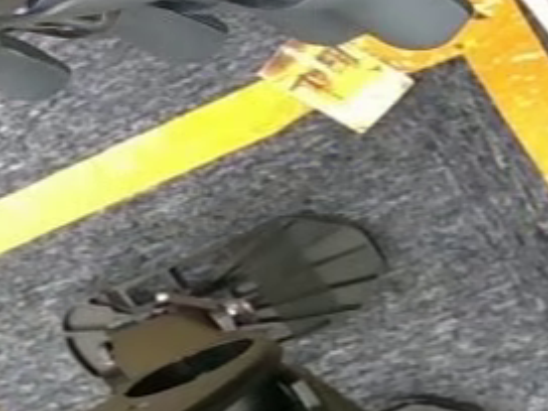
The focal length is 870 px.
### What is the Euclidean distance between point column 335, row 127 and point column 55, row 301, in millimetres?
225 mm.

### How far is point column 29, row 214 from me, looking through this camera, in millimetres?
542 mm.

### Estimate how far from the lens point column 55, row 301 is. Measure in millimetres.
582 mm.

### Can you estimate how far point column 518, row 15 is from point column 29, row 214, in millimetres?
309 mm.

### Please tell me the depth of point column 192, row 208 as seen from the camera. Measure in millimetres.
541 mm.

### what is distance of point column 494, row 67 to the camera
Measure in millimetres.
494 mm.

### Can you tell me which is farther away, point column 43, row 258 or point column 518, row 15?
Point column 43, row 258.

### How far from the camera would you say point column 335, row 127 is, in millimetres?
514 mm.

